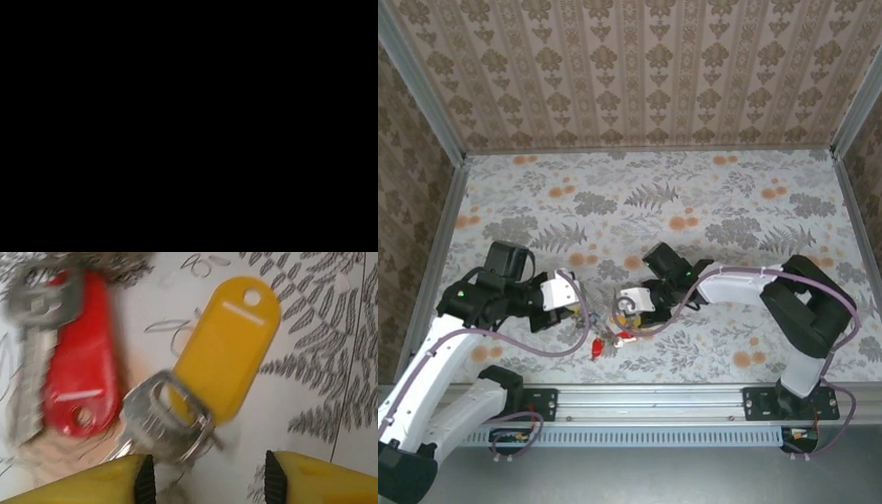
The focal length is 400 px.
How much should the hand move up or down, in its own frame, to line up with the yellow-tagged key at <225, 345>? -> Up: 1.5 cm
Along the approach direction, how far must the gripper still advance to reach the yellow-tagged key at <225, 345>? -> 3.6 cm
